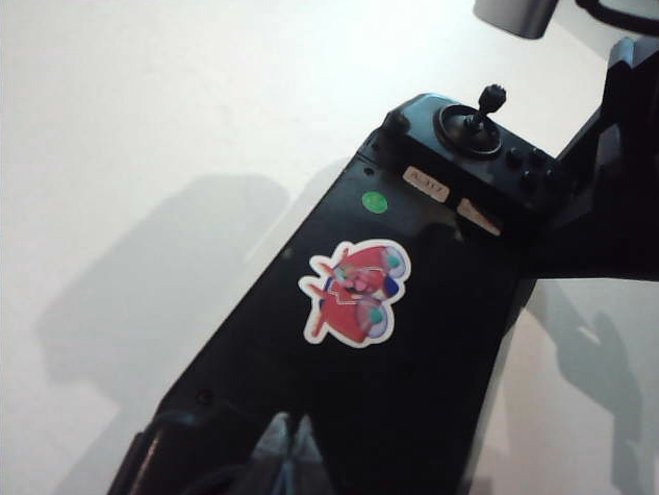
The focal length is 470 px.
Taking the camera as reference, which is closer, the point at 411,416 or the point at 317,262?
the point at 411,416

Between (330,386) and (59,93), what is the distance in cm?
15.2

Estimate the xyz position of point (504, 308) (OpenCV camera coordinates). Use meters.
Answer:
(0.063, 0.022, 0.169)

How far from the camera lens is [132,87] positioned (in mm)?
199

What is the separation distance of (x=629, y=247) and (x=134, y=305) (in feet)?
0.523

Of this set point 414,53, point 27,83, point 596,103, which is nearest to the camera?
point 27,83

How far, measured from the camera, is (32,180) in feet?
0.537

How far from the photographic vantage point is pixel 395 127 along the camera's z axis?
0.191 m

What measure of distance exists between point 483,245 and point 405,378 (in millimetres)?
68

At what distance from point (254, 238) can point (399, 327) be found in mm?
69

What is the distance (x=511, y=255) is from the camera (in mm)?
184

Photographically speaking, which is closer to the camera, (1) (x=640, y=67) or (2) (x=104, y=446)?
(2) (x=104, y=446)

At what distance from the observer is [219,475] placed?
0.352 feet

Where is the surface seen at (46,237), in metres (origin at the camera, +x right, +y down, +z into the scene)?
(-0.092, -0.003, 0.156)

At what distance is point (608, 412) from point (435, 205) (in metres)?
0.124

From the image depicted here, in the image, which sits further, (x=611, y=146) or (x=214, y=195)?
(x=214, y=195)

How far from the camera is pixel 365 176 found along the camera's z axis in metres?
0.185

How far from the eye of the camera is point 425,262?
0.170m

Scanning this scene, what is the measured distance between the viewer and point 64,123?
17.9 cm

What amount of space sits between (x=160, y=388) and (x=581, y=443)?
0.168 m

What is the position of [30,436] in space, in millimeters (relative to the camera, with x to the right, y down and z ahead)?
(-80, 51, 129)

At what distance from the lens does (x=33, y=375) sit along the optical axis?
0.136 meters

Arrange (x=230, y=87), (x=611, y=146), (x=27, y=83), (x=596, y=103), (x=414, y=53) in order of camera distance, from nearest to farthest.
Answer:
1. (x=611, y=146)
2. (x=27, y=83)
3. (x=230, y=87)
4. (x=414, y=53)
5. (x=596, y=103)
